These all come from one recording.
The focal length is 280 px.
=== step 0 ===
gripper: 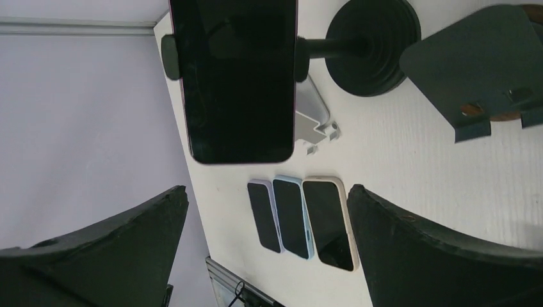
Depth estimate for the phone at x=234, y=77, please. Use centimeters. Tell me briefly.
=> Roughly 16.8 cm from the viewpoint.
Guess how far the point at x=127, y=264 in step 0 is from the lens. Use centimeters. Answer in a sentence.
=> It's roughly 8.8 cm from the lens.
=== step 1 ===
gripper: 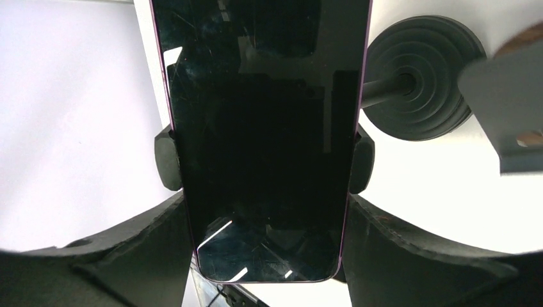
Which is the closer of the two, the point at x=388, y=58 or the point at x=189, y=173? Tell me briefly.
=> the point at x=189, y=173
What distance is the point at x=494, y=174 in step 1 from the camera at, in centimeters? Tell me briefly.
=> 23.9 cm or so.
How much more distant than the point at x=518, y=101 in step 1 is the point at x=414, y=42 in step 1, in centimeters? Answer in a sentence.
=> It's 9.8 cm deeper.
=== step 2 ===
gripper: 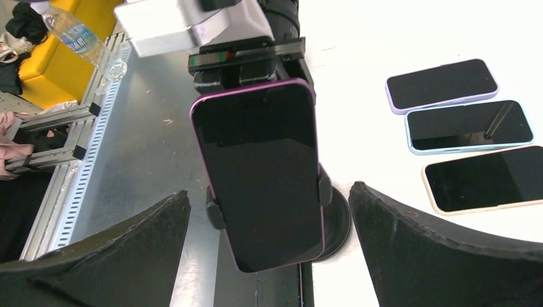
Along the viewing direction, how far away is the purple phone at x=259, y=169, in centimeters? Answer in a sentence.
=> That's 17.8 cm.
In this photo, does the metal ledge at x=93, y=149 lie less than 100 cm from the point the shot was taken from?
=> Yes
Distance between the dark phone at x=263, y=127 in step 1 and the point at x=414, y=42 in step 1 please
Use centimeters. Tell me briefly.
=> Close to 21.3 cm.
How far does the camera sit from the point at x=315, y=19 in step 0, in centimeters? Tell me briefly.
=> 35.4 cm from the camera.
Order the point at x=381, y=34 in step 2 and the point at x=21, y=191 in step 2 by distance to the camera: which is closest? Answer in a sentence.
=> That's the point at x=381, y=34 in step 2.
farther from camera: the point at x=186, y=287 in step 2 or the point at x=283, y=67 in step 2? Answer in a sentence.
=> The point at x=186, y=287 in step 2 is farther.
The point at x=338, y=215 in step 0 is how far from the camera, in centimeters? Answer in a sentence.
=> It's about 41.7 cm away.
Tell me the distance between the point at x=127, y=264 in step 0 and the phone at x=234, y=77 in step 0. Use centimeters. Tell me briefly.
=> Somewhere around 11.8 cm.
